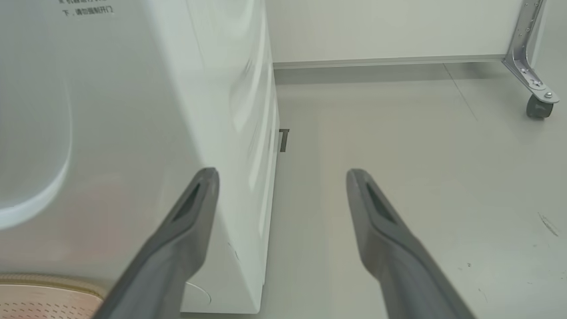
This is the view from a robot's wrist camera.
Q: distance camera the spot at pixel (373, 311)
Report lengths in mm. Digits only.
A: 448
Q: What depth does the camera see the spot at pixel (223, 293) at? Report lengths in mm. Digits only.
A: 383
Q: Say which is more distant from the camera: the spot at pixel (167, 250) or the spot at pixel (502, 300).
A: spot at pixel (502, 300)
